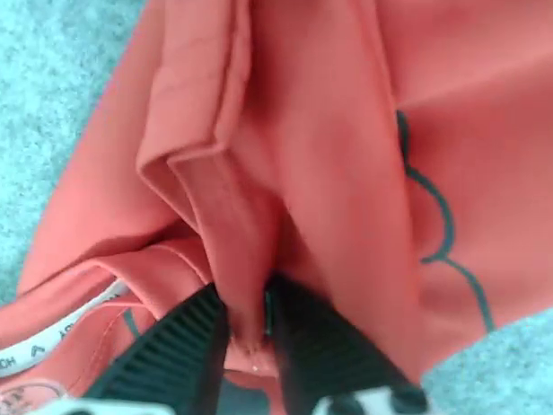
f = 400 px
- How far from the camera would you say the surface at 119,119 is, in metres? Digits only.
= 0.129
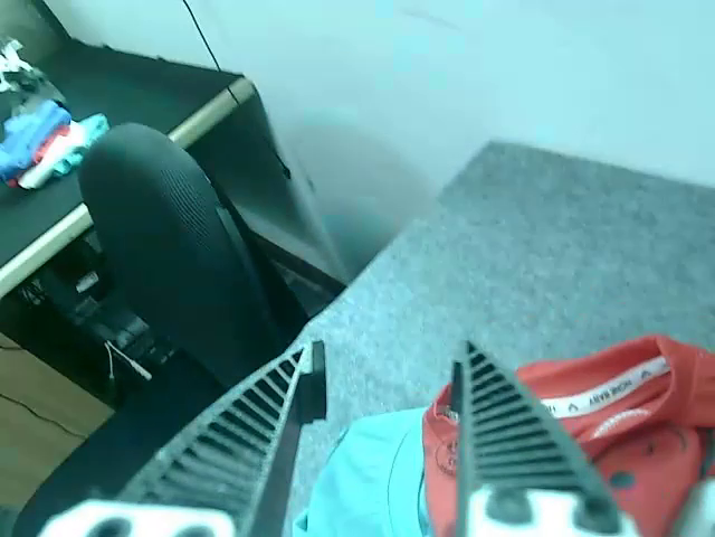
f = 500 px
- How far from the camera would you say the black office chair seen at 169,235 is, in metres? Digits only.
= 0.572
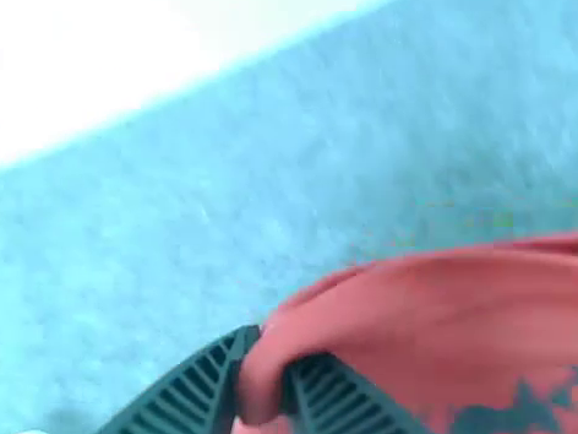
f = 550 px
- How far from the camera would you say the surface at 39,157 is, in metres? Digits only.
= 0.425
